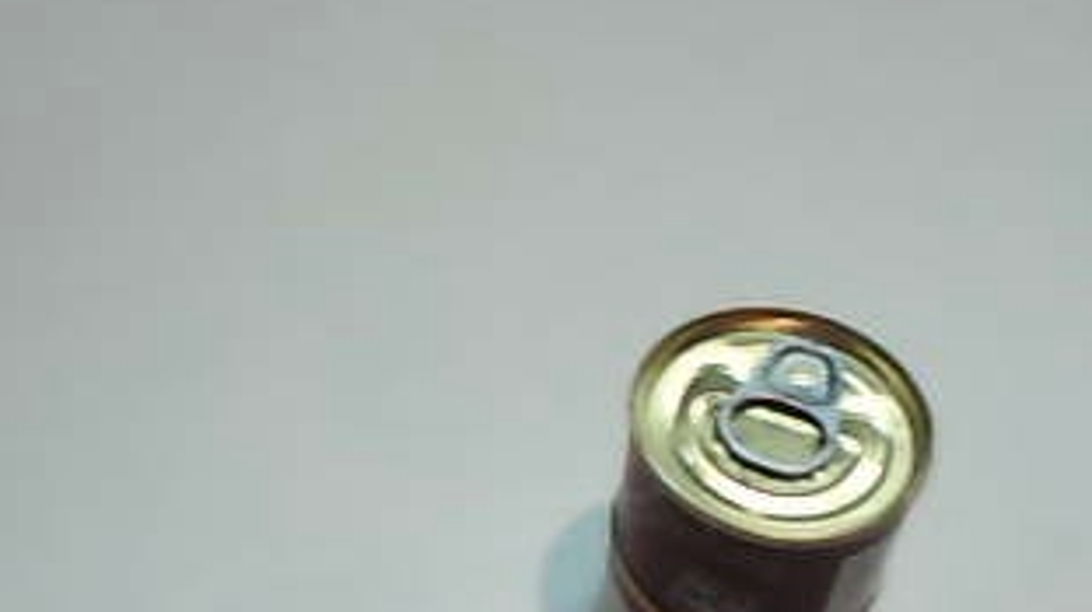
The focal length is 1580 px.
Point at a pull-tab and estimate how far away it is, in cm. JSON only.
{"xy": [778, 421], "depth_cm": 28.9}
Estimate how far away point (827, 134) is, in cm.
44.7
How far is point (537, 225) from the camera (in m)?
0.417
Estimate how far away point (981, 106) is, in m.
0.459
